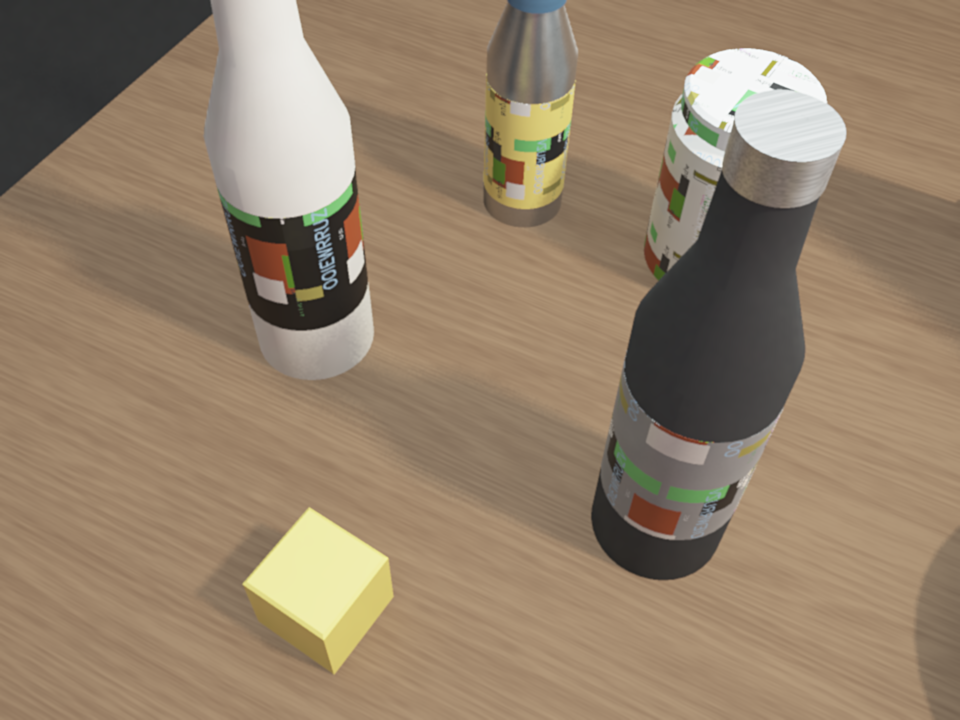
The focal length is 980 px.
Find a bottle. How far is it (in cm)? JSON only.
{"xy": [716, 346], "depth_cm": 31.3}
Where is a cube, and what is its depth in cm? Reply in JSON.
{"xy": [320, 589], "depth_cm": 38.6}
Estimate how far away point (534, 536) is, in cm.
44.7
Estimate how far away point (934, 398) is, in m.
0.496
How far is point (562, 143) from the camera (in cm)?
52.6
